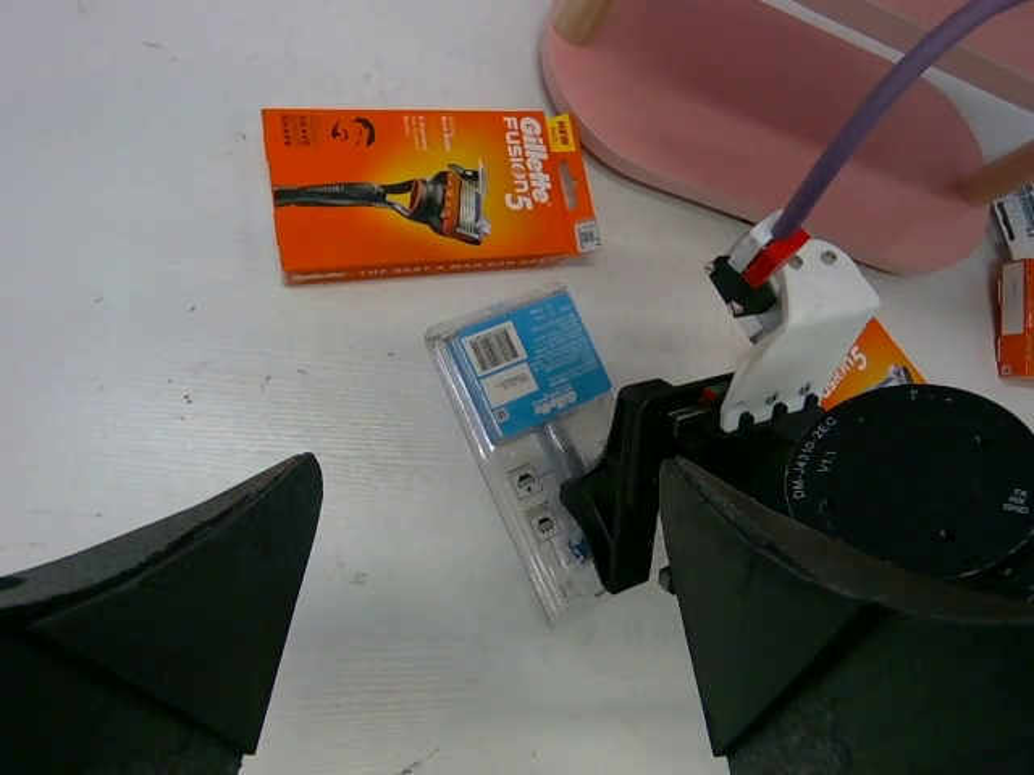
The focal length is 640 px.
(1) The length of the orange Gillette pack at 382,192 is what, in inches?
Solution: Roughly 7.6 inches
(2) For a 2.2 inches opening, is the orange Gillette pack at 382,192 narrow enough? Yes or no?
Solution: No
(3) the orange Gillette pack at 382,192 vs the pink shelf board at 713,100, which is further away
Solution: The pink shelf board
